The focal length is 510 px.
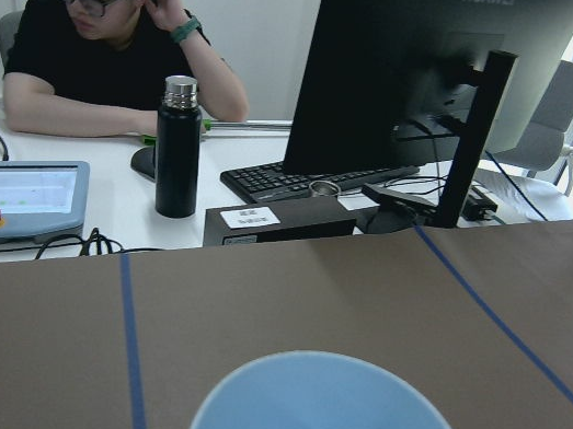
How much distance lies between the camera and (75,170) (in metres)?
0.881

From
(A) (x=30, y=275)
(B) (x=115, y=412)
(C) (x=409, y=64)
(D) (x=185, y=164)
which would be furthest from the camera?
(D) (x=185, y=164)

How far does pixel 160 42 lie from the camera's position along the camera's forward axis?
1.127 m

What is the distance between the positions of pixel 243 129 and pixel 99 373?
870mm

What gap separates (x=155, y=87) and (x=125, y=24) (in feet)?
0.481

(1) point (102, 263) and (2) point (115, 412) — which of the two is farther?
(1) point (102, 263)

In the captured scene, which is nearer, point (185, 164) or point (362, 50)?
point (362, 50)

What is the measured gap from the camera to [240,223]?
73.7cm

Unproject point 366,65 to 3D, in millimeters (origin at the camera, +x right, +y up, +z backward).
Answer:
(108, 202, -694)

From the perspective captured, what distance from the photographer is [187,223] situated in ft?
2.772

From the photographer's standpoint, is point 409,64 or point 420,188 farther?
point 420,188

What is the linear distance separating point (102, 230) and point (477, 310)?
55.9 cm

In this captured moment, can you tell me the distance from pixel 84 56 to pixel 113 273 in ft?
2.326

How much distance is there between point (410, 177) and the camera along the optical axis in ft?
3.677

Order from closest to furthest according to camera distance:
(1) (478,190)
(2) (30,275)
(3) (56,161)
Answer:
(2) (30,275) → (3) (56,161) → (1) (478,190)

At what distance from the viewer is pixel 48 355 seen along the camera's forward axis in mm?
439

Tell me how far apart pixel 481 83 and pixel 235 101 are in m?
0.629

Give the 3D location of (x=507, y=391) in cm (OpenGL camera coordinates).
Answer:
(21.1, -16.9, -48.5)

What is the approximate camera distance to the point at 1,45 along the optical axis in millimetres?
1389

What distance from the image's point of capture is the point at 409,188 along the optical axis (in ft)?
3.541

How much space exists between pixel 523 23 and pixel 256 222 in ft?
1.665

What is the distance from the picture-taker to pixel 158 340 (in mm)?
473

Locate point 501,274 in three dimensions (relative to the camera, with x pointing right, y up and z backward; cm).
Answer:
(27.6, -7.7, -65.9)
